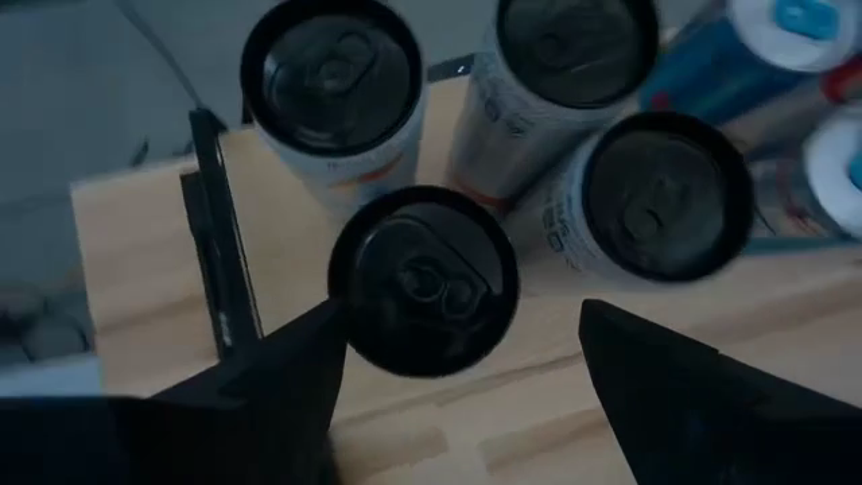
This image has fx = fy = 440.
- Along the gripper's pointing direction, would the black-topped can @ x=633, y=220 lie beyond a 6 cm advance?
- nope
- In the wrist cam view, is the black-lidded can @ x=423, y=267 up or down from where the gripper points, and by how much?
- In the eye-in-hand camera, the up/down gap between the gripper's aim and the black-lidded can @ x=423, y=267 is 1.0 cm up.
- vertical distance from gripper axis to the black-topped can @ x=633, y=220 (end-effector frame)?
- In gripper coordinates, the vertical delta from the gripper's pointing axis to the black-topped can @ x=633, y=220 is 1.8 cm up.
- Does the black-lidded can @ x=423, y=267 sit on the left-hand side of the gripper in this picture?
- yep
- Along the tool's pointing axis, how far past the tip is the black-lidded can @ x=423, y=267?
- In the gripper's forward direction, the gap from the tips to the black-lidded can @ x=423, y=267 measures 1.2 cm.
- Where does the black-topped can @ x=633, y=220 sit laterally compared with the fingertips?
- The side offset from the fingertips to the black-topped can @ x=633, y=220 works out to 5.0 cm to the right.
